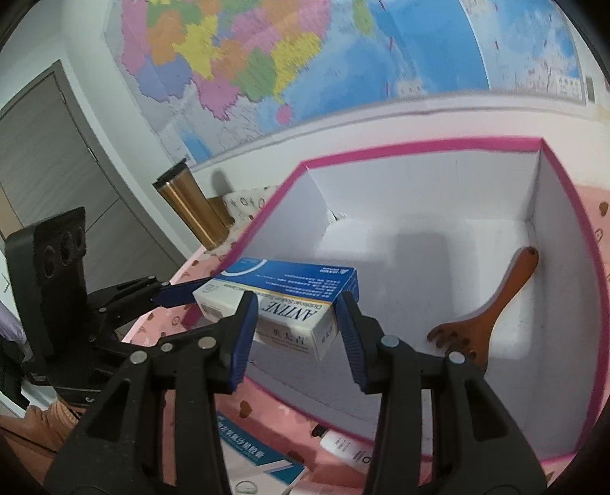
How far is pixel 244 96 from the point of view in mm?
316

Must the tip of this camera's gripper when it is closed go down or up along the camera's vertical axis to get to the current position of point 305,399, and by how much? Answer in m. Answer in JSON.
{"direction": "down", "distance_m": 0.101}

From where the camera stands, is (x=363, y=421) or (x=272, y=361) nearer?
(x=363, y=421)

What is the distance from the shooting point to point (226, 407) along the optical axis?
20.1cm

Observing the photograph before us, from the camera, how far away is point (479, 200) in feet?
0.638

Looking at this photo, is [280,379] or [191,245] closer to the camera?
[280,379]

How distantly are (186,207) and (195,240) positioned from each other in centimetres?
85.7

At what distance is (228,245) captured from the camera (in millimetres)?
467

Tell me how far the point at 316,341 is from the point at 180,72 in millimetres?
507

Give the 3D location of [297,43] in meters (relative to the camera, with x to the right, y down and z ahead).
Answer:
(0.002, -0.235, 0.209)

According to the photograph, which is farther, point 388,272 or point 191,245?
point 191,245

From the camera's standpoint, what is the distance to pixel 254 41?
0.229m

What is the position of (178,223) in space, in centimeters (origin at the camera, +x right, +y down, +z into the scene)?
(-65.0, -8.5, 118.1)

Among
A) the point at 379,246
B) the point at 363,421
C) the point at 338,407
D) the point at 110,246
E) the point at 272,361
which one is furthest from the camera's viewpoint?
the point at 110,246

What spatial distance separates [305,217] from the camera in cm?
30.0

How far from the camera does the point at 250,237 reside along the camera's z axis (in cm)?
23.5

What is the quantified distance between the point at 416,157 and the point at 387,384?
215 mm

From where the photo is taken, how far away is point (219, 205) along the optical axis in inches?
21.71

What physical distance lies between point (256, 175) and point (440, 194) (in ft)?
1.147

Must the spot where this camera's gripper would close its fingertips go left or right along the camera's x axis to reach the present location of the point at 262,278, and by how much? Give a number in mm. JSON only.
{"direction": "left", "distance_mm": 24}

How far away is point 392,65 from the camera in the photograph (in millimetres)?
178

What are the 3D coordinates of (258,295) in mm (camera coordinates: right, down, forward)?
(-23, 35, 140)

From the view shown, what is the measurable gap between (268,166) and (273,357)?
0.322 metres

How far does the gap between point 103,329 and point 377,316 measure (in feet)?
0.781

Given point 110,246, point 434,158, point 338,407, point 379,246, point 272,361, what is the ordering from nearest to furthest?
point 338,407 → point 434,158 → point 272,361 → point 379,246 → point 110,246

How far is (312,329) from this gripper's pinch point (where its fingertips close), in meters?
0.026

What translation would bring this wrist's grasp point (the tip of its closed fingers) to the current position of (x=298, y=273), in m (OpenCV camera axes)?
(0.000, -0.015, 0.021)
